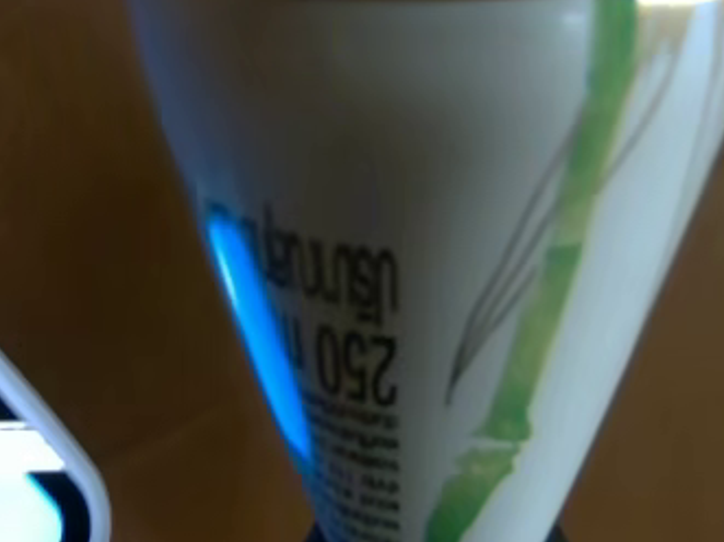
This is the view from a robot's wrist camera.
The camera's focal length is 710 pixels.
Need the closer of the point at (x=79, y=486) and the point at (x=77, y=359) to the camera. Reply in plain English.
In this photo, of the point at (x=79, y=486) and the point at (x=77, y=359), the one closer to the camera is the point at (x=79, y=486).
In this picture, how far from the camera is the point at (x=366, y=464) in inches? Reply in plain English.
From the look of it, the point at (x=366, y=464) is 2.5 inches from the camera.
How far back from the lens is the point at (x=42, y=457) in inches? Reply in plain English.
Along the camera's viewing axis, the point at (x=42, y=457) is 6.8 inches out.
Can you estimate how far the point at (x=42, y=457) is from the point at (x=42, y=315) in inches? Reply in plain English.
A string stretched from the point at (x=42, y=315) to the point at (x=42, y=457) would measure 3.5 inches.
Range to the point at (x=178, y=368) in inches? Reply in plain English.
The point at (x=178, y=368) sits 9.8 inches from the camera.
Work out how far the point at (x=42, y=315) is from the camera's viewpoint. (in inches) Reply in plain English.
The estimated depth of the point at (x=42, y=315) from the camera is 9.8 inches.
How far is the point at (x=241, y=466) from where the picture was taken in inches? Reply in plain English.
Along the camera's viewing axis, the point at (x=241, y=466) is 10.3 inches out.
How far off is the point at (x=241, y=466) from the point at (x=79, y=486) in inches? Reply in plain English.
The estimated distance from the point at (x=241, y=466) to the point at (x=79, y=486) is 3.6 inches.
